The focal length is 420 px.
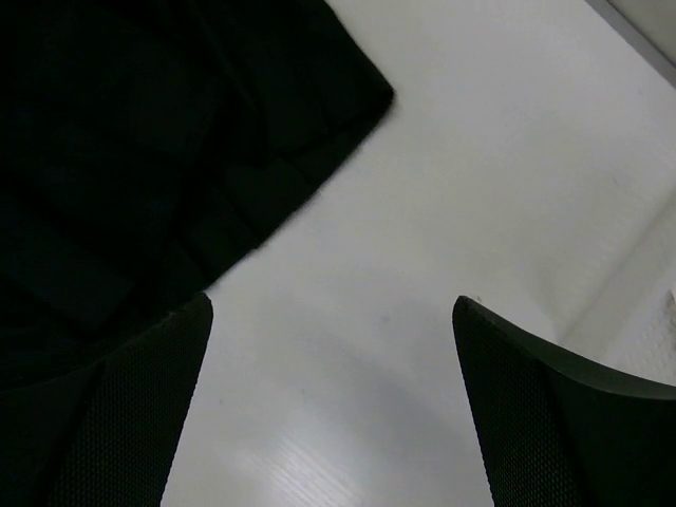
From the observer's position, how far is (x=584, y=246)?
0.397 meters

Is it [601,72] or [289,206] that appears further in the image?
[601,72]

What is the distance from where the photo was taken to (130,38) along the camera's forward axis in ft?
1.079

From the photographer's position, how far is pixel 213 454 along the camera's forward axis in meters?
0.359

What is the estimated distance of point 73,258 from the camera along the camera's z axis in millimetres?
325

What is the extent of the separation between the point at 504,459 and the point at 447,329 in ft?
0.946

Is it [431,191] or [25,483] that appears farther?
[431,191]

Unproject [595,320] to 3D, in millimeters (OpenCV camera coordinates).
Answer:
(239, 67, 396)

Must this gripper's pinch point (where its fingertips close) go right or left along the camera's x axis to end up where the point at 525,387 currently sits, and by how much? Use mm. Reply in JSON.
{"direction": "right", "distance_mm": 44}

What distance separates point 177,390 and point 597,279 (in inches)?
15.94

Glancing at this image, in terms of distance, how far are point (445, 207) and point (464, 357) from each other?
0.263 metres

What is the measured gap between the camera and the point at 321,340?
14.50 inches

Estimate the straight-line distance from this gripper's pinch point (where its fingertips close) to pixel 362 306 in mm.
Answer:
226

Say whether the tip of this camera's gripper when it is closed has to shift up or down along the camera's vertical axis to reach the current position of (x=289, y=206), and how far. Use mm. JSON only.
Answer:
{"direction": "up", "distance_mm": 57}

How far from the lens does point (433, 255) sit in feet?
1.244

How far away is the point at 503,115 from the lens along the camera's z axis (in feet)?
1.269

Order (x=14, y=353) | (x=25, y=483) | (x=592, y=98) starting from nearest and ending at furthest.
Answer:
1. (x=25, y=483)
2. (x=14, y=353)
3. (x=592, y=98)

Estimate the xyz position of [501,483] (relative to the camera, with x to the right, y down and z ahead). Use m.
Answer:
(0.038, 0.058, 0.102)

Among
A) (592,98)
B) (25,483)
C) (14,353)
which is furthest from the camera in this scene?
(592,98)

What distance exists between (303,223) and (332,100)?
4.30 inches

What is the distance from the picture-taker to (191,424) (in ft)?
1.169

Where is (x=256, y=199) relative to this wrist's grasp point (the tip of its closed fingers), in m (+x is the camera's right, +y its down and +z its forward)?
(-0.071, -0.063, 0.202)

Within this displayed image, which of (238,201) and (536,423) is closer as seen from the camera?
(536,423)

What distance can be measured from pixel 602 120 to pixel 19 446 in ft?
1.565

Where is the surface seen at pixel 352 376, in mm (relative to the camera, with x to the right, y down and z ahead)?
(4, 113, 372)

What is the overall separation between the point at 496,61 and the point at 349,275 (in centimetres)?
24.3

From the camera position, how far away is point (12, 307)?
1.061 feet
